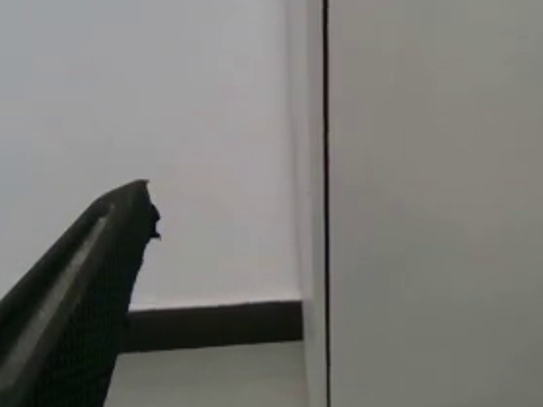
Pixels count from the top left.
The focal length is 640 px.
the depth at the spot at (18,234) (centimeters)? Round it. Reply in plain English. The spot at (18,234) is at a depth of 71 cm.
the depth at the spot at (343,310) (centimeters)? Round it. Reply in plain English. The spot at (343,310) is at a depth of 45 cm.
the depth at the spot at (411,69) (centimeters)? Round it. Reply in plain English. The spot at (411,69) is at a depth of 35 cm.
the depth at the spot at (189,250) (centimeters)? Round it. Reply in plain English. The spot at (189,250) is at a depth of 72 cm.
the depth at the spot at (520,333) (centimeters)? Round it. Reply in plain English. The spot at (520,333) is at a depth of 48 cm.
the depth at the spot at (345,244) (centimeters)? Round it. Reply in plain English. The spot at (345,244) is at a depth of 42 cm.
